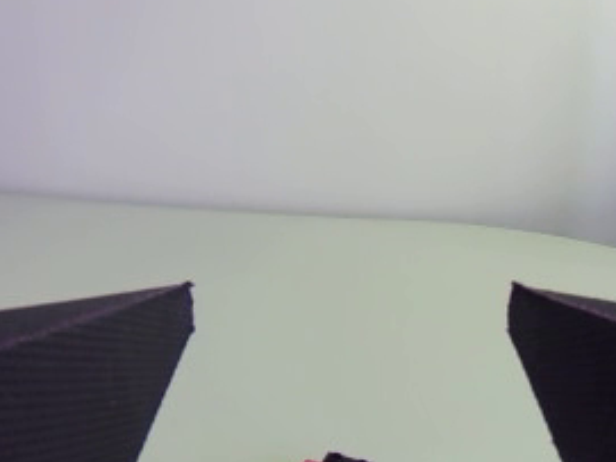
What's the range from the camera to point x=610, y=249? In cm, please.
65.8 cm
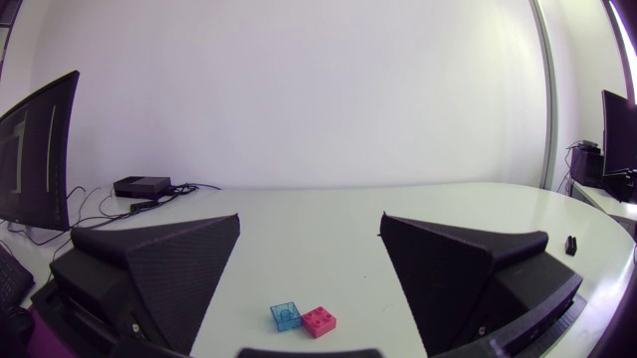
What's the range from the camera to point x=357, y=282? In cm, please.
31.6 cm
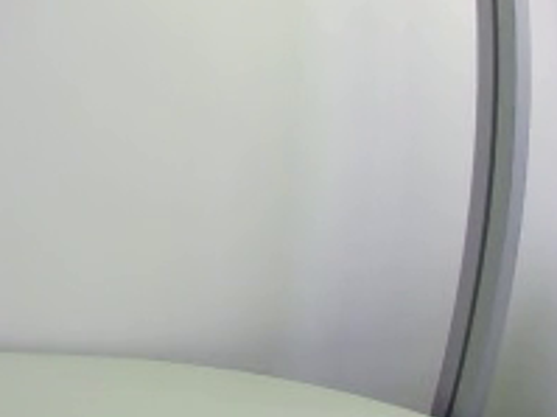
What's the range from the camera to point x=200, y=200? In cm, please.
81.3 cm
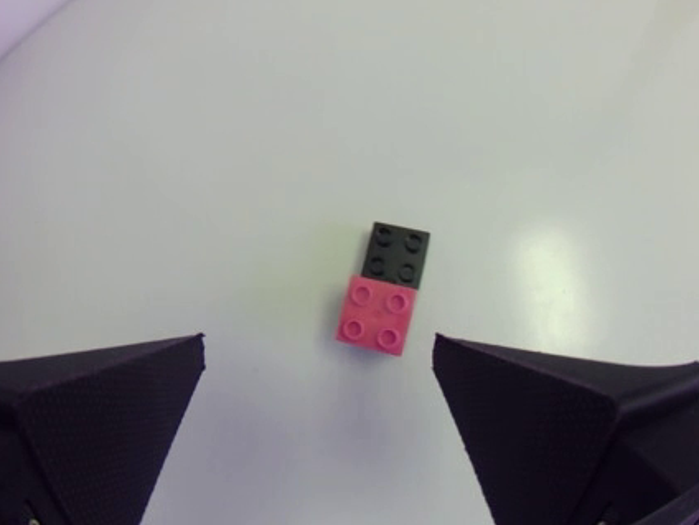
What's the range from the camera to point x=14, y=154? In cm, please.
32.9 cm
